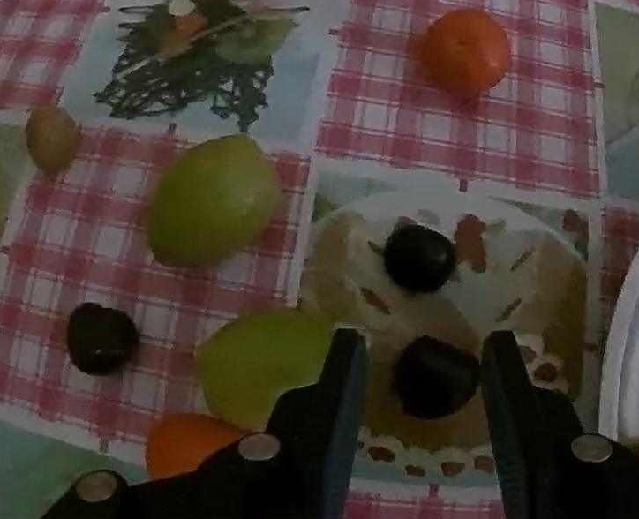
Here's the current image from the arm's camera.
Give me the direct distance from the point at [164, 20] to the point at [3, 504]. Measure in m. 0.224 metres
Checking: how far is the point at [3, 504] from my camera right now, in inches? 7.0 inches
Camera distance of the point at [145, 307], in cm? 20.1 centimetres
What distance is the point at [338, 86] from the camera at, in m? 0.222 metres
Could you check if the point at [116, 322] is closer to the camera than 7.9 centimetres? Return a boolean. false
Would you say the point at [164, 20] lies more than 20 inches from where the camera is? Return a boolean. false
